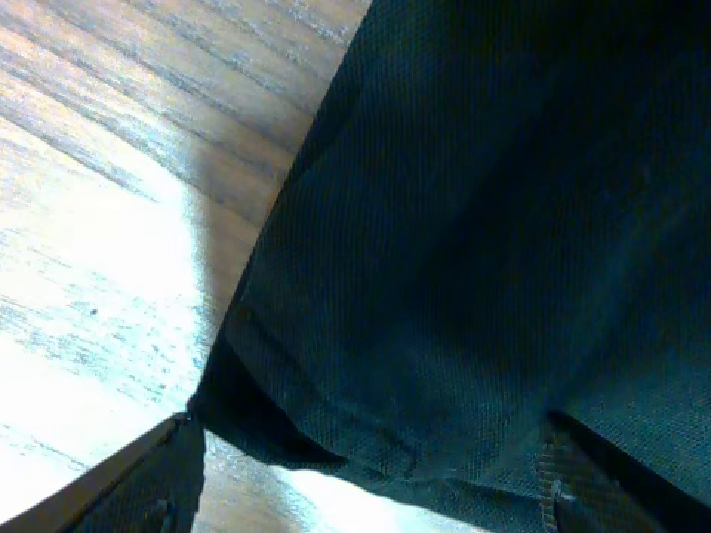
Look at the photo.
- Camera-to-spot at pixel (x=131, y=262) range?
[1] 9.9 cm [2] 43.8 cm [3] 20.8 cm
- [1] 9.9 cm
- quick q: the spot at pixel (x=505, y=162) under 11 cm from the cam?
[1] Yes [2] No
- [1] Yes
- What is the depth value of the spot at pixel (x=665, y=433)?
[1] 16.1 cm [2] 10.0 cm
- [2] 10.0 cm
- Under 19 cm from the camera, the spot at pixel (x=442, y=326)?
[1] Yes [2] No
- [1] Yes
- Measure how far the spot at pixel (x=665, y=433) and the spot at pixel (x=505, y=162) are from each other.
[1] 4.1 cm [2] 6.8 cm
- [2] 6.8 cm
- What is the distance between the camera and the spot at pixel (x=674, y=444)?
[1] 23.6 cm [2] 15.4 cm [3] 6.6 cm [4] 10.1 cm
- [4] 10.1 cm
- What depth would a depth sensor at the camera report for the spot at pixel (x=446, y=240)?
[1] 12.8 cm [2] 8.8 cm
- [2] 8.8 cm
